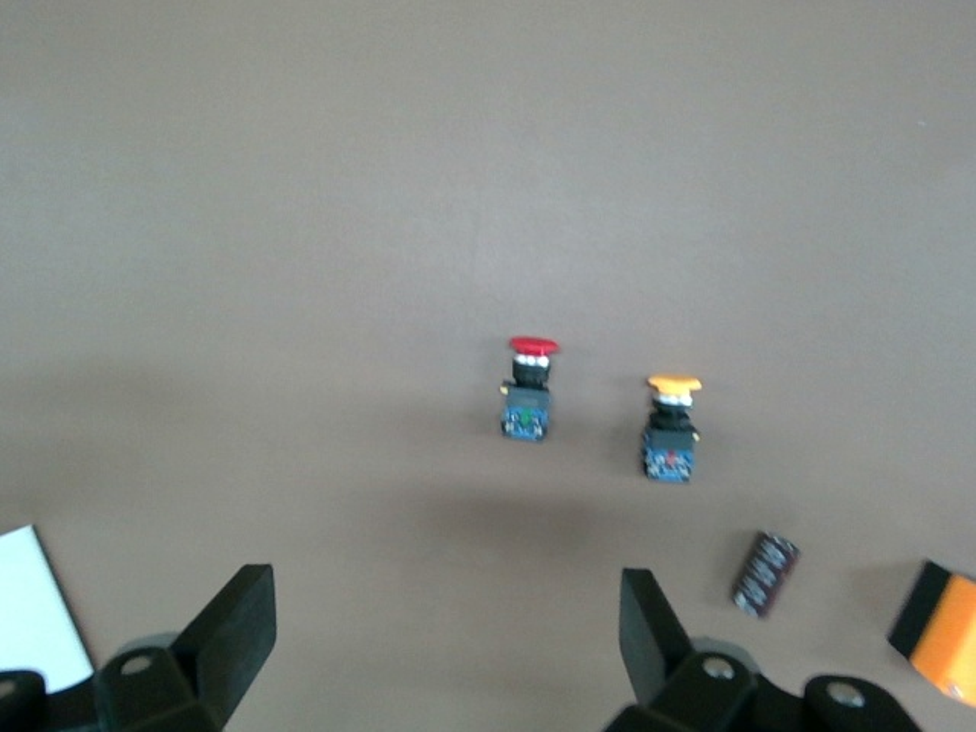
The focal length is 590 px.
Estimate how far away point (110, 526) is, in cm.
51.9
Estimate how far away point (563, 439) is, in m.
0.481
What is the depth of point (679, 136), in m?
0.450
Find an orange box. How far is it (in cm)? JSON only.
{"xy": [944, 629], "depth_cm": 43.3}
